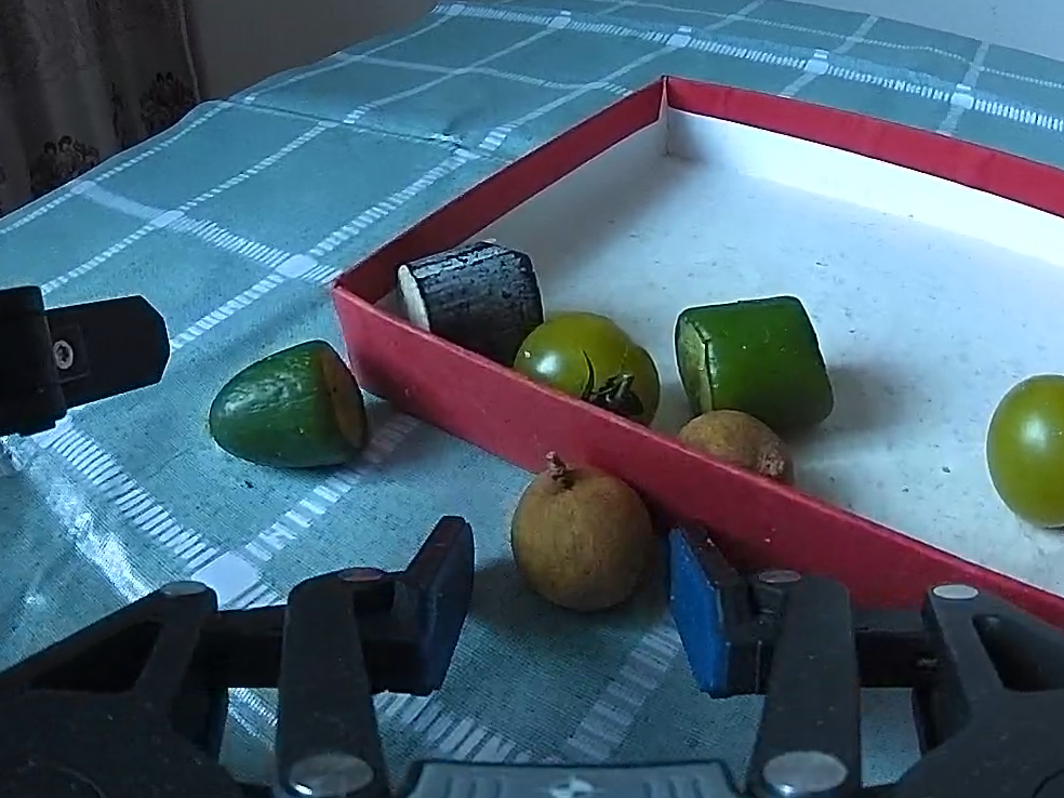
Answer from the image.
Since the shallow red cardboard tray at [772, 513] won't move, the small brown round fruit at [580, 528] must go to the right in the image to meet it.
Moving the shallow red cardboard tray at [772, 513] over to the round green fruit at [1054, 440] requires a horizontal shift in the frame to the right.
